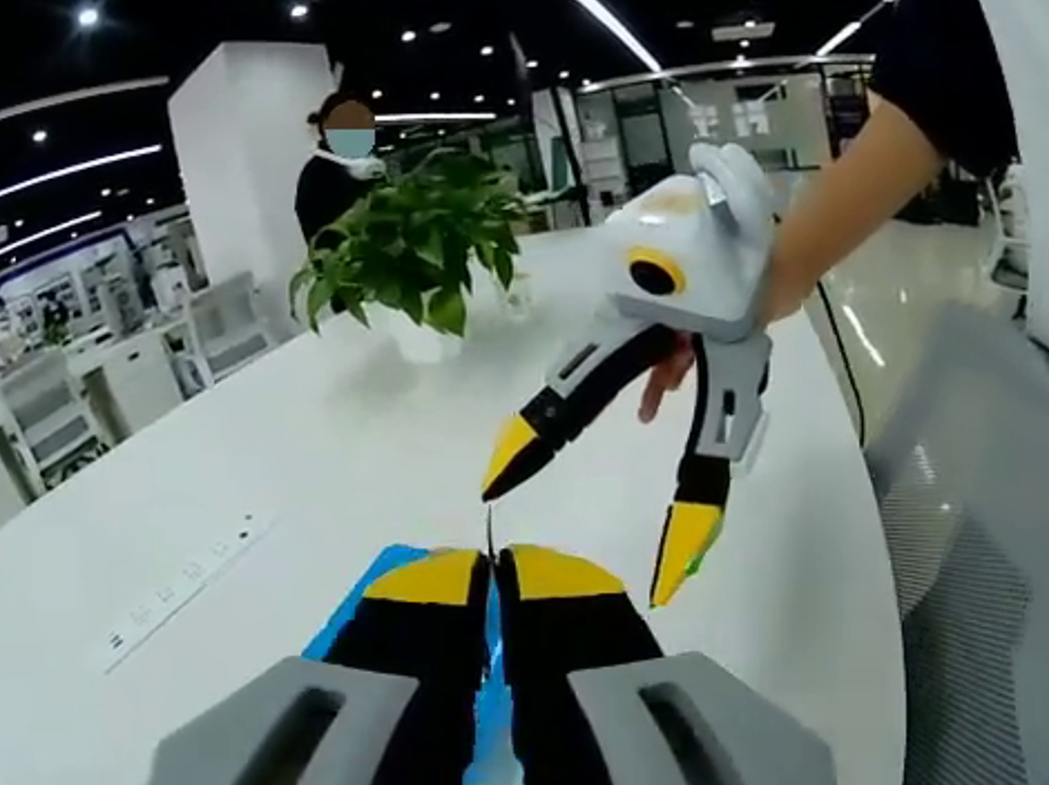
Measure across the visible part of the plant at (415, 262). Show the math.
Physical size ≈ 32.3 cm
Endpoints: (353, 315), (507, 186)
Size in the image = √((507 - 353)² + (315 - 186)²) = 201 px
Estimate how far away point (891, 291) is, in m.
2.533
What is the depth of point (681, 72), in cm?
483.4
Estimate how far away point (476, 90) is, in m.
5.062
